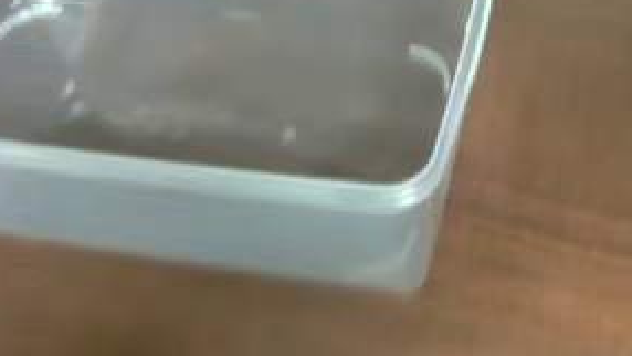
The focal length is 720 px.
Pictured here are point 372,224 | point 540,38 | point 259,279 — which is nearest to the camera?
point 372,224

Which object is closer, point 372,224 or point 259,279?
point 372,224

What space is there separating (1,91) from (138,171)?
0.686ft

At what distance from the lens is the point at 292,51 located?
0.428 m

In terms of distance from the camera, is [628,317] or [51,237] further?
[51,237]

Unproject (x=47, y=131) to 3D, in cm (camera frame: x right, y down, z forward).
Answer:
(-14.0, -2.6, 42.1)

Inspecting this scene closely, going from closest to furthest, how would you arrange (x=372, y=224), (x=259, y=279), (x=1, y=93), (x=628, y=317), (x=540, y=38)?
(x=372, y=224) → (x=628, y=317) → (x=259, y=279) → (x=540, y=38) → (x=1, y=93)

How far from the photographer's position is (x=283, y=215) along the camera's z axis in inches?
10.95

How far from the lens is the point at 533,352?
0.992 feet

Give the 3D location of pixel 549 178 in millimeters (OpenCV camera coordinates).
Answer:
(118, 0, 352)

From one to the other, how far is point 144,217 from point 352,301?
0.315ft

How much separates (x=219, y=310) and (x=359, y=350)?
0.067m

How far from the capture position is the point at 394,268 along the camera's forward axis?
309 mm

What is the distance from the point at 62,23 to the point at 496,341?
32.4cm

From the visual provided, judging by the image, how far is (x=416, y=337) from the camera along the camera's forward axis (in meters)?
0.317

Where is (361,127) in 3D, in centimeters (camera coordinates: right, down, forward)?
(2.5, -2.7, 38.9)

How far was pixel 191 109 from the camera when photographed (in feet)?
1.359

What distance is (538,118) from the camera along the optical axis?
0.374 metres

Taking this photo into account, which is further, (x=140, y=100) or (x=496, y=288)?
(x=140, y=100)

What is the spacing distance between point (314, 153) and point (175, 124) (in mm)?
80

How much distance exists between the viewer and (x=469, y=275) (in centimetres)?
32.9

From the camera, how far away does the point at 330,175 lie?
1.225ft

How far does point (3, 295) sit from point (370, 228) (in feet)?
0.617
